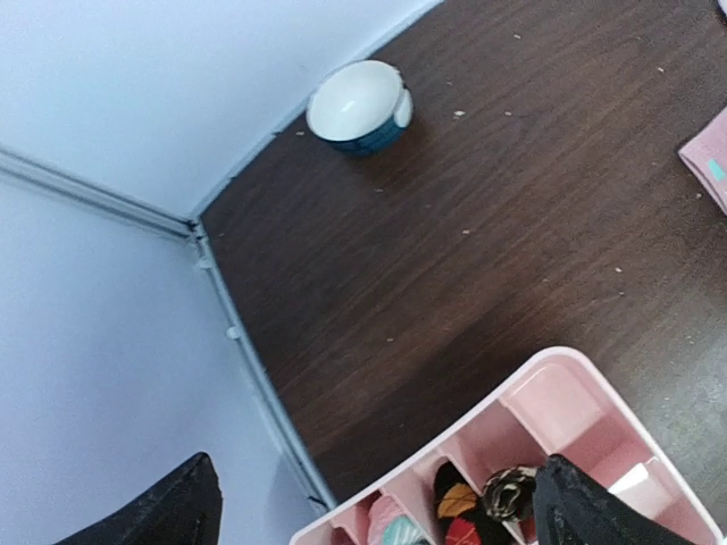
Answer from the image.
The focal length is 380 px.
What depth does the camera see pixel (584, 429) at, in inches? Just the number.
11.2

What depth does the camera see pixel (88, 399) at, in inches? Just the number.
10.6

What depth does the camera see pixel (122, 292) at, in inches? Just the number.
15.3

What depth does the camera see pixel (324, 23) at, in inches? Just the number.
16.4

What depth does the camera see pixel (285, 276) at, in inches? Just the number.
17.6

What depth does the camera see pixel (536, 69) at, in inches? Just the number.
14.4

